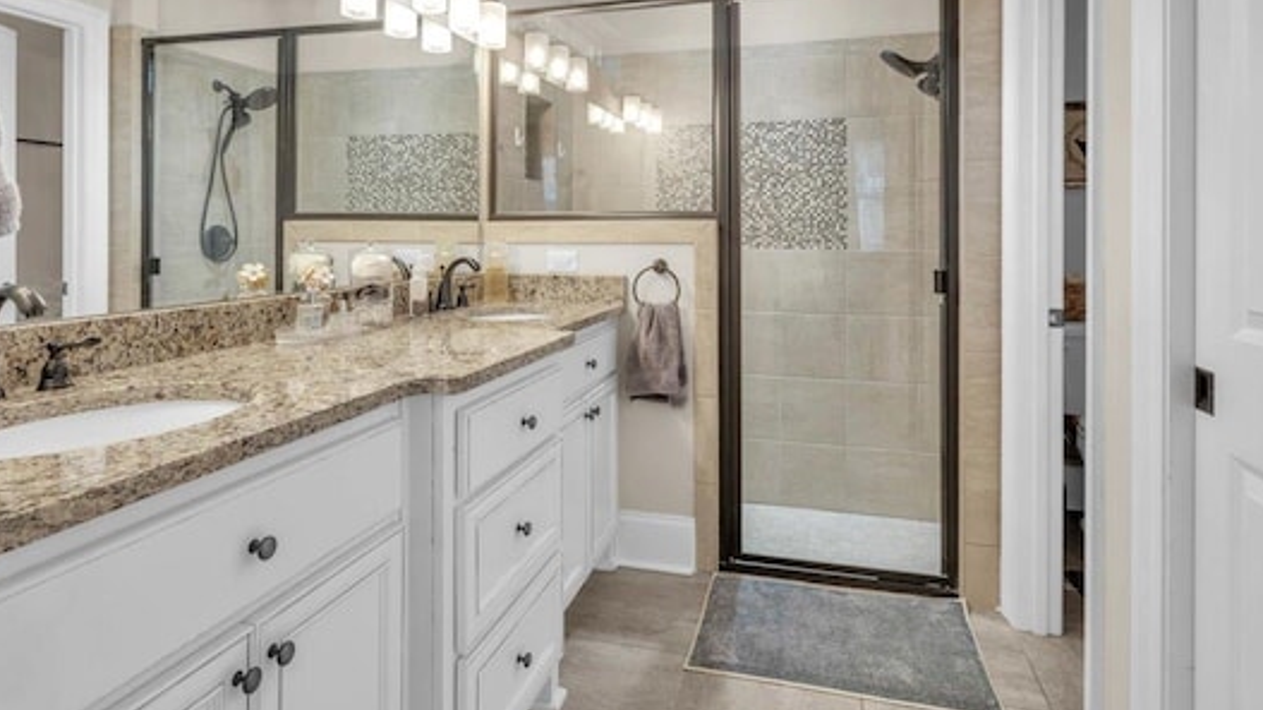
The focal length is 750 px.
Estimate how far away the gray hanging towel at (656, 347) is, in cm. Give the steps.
Edges: (659, 303), (655, 400)
Real span ≈ 33.3 cm
Apparent span = √((659 − 655)² + (400 − 303)²) = 97 px
Depth = focal length × real span ÷ apparent span = 750 × 33.3 ÷ 97 = 257.5 cm
